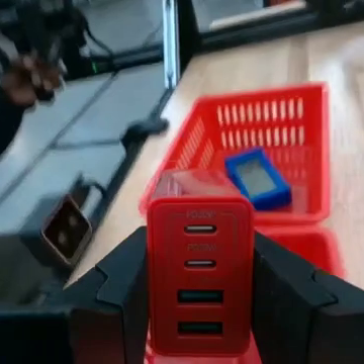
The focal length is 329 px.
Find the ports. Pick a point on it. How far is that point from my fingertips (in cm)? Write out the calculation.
Where the fingertips would meet: at (193, 239), depth ≈ 10.9 cm
Ports: at (200, 293), depth ≈ 8.5 cm
Ahead = object depth − fingertip depth = 8.5 − 10.9 = -2.4 cm
Right of the fingertips ≈ 0.0 cm
Down from the fingertips ≈ 1.0 cm
Straight-line distance = √(ahead² + right² + down²) = √((-2.4)² + 0.0² + 1.0²) = 2.6 cm
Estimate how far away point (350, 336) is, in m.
0.050
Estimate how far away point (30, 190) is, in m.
2.025
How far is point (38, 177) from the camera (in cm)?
212.1
